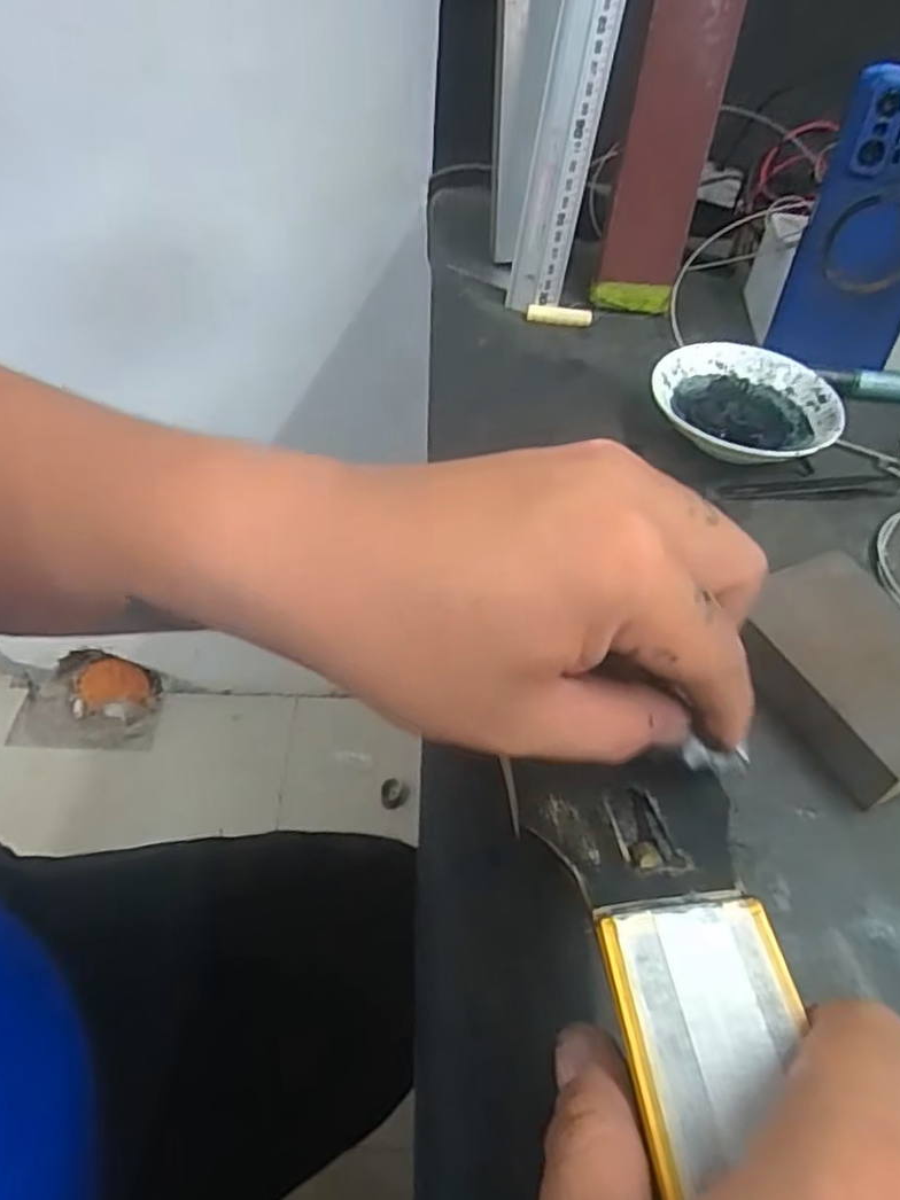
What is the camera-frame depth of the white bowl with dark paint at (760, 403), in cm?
44.6
